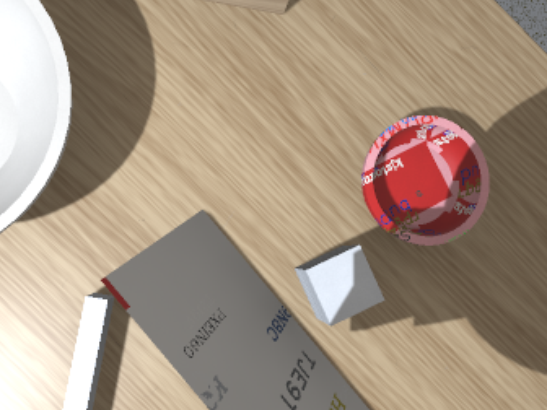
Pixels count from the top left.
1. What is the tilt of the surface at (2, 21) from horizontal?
about 55 degrees
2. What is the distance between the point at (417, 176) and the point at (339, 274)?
about 0.06 m
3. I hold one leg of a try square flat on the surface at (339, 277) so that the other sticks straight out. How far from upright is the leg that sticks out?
about 0 degrees
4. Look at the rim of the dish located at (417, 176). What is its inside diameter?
about 0.05 m
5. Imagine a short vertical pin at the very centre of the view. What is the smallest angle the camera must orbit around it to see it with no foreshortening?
about 80 degrees
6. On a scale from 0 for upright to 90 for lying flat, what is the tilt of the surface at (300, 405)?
about 35 degrees
